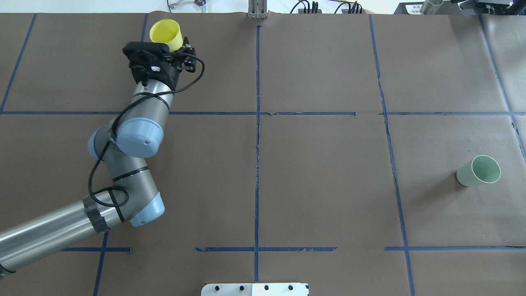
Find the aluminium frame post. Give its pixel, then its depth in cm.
(257, 9), 99.2 cm
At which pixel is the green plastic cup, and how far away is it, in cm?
(482, 169), 80.4 cm
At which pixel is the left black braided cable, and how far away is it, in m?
(109, 141), 0.577 m
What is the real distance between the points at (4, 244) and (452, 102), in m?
1.17
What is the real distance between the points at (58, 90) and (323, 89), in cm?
85.3
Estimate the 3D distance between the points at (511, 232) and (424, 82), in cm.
49.6
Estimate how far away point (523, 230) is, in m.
0.78
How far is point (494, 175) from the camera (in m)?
0.77
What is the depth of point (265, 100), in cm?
91.9
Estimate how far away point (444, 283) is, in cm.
73.3
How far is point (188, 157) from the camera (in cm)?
84.6
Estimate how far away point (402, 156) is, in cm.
85.1
